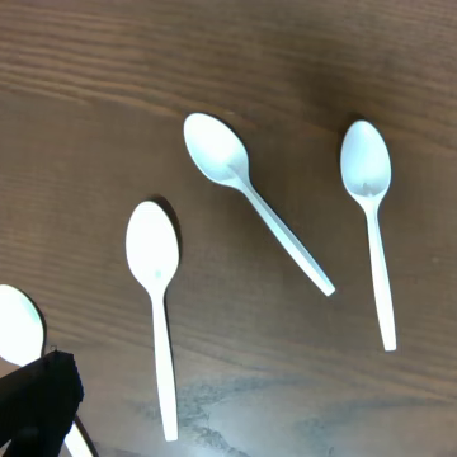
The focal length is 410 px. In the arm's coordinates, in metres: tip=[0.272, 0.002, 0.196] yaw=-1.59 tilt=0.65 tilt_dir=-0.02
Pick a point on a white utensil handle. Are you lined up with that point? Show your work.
White utensil handle: at (290, 241)
Spot straight below the gripper: (262, 331)
Gap right in the picture ≈ 0.019 m
Gap up in the picture ≈ 0.065 m
Picture right, in the arm's axes = (cos(yaw), sin(yaw)) = (cos(-1.59), sin(-1.59)) = (-0.019, -1.000)
Picture up, in the arm's axes = (-sin(yaw), cos(yaw)) = (1.000, -0.019)
Move = gap right × picture right + gap up × picture up = 0.019 × (-0.019, -1.000) + 0.065 × (1.000, -0.019) = (0.065, -0.020) m
Target = tip + move = (0.272, 0.002) + (0.065, -0.020) = (0.337, -0.018) m
Distance to move = √(0.065² + (-0.020)²) = 0.068 m
Lined up (within 0.02 m)? 0.068 ≥ 0.02, so no
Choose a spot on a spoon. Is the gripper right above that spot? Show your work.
Spoon: at (216, 147)
Spot straight below the gripper: (262, 331)
Gap right in the picture ≈ -0.038 m
Gap up in the picture ≈ 0.135 m
Picture right, in the arm's axes = (cos(yaw), sin(yaw)) = (cos(-1.59), sin(-1.59)) = (-0.019, -1.000)
Picture up, in the arm's axes = (-sin(yaw), cos(yaw)) = (1.000, -0.019)
Move = gap right × picture right + gap up × picture up = -0.038 × (-0.019, -1.000) + 0.135 × (1.000, -0.019) = (0.136, 0.035) m
Target = tip + move = (0.272, 0.002) + (0.136, 0.035) = (0.408, 0.037) m
Distance to move = √(0.136² + 0.035²) = 0.140 m
Lined up (within 0.02 m)? 0.140 ≥ 0.02, so no
